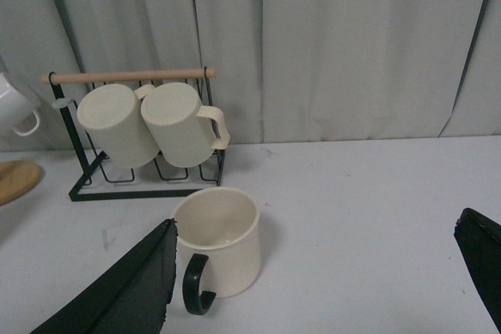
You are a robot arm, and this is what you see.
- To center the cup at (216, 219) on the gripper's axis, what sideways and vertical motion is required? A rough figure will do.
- left 3 inches / down 9 inches
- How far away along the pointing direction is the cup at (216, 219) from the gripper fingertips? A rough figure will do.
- 10 inches
